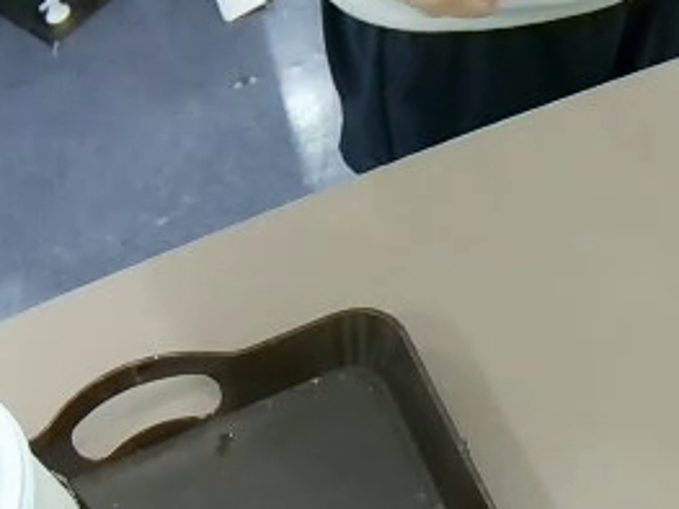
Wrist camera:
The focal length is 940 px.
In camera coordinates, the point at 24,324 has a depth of 54.8 centimeters.
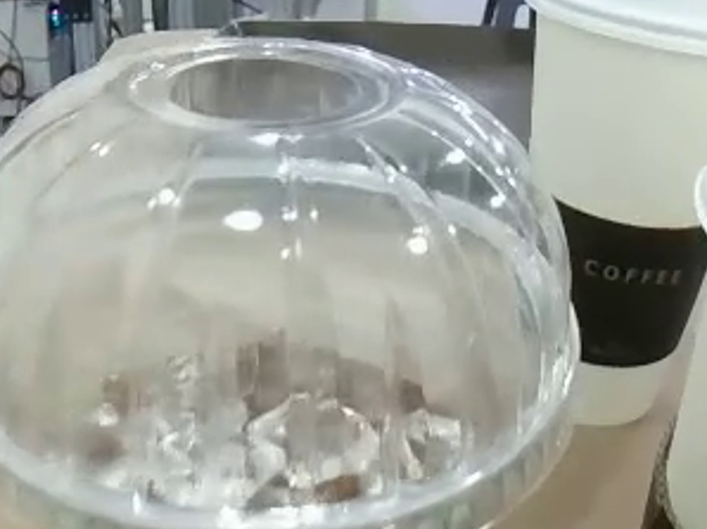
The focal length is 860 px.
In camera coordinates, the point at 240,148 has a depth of 9.5 centimeters.
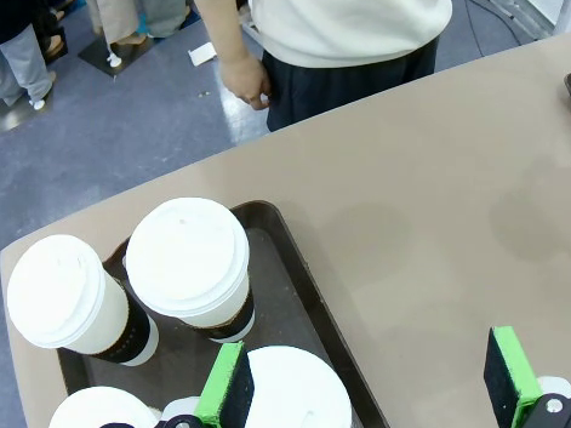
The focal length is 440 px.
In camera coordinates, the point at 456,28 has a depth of 187.9 centimeters.
